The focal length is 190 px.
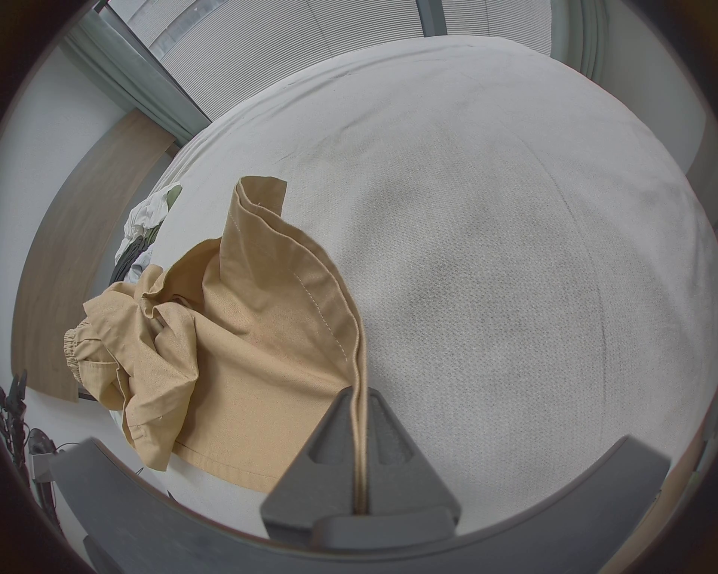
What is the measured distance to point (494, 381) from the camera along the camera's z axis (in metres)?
0.075

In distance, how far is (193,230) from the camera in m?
0.240

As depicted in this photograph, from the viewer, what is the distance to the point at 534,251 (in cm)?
8.5

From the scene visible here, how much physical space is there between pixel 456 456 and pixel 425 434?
0.068 feet

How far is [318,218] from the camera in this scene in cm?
14.8

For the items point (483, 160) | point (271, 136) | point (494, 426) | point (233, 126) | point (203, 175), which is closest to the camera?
point (494, 426)

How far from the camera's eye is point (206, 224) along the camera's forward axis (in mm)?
227

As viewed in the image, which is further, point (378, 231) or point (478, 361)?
point (378, 231)

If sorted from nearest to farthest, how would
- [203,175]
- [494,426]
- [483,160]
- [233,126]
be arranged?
[494,426] → [483,160] → [203,175] → [233,126]

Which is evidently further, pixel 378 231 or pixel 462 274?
pixel 378 231

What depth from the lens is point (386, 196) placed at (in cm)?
12.9

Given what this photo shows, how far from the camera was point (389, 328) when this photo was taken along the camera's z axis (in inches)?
3.95

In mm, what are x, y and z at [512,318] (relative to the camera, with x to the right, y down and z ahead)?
(77, 15, 81)

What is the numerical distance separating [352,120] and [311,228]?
0.552 feet

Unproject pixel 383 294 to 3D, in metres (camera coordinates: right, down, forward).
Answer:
(0.014, 0.003, 0.107)

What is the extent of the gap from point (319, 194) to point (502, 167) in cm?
15.0

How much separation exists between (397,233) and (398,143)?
10.4 centimetres

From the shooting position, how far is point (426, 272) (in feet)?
0.335

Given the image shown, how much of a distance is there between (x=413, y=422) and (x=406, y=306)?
0.059 m

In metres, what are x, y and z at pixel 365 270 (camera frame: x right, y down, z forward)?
(0.005, -0.011, 0.116)

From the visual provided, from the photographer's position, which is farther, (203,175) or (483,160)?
(203,175)

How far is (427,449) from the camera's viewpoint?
75 millimetres

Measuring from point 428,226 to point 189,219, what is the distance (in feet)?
1.261
